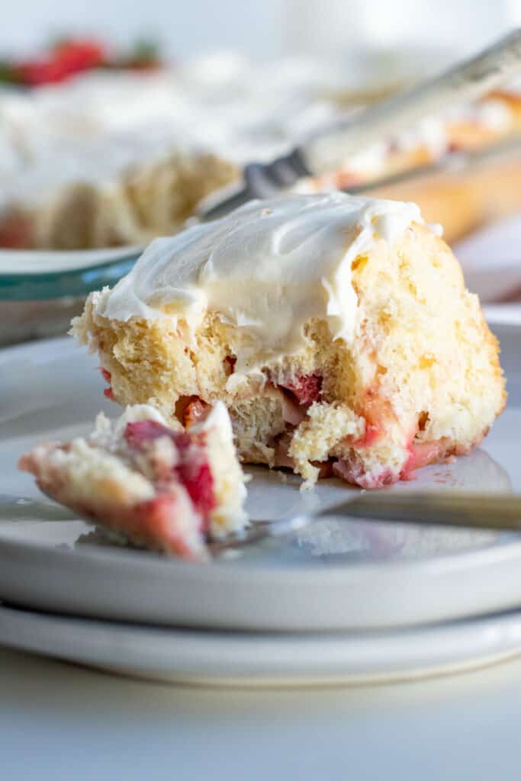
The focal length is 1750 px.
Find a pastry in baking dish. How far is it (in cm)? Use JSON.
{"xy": [307, 336], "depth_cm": 35.6}
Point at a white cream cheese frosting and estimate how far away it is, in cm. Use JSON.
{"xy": [262, 271], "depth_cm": 35.0}
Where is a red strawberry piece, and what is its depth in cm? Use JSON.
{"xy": [198, 485], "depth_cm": 31.1}
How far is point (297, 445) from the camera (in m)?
0.359
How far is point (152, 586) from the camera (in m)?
0.282
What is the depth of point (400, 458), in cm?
35.9
